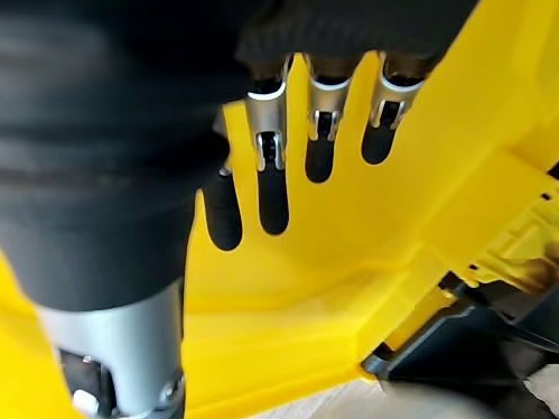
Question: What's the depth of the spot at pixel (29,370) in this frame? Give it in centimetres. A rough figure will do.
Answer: Approximately 15 cm.

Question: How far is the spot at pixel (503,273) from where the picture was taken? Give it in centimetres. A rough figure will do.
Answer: Approximately 26 cm.

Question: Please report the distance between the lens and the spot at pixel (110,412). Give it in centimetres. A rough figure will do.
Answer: Approximately 7 cm.

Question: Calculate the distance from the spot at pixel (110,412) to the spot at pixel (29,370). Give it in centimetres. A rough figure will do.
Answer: Approximately 11 cm.

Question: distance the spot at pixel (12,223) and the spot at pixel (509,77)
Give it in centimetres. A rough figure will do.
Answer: Approximately 25 cm.

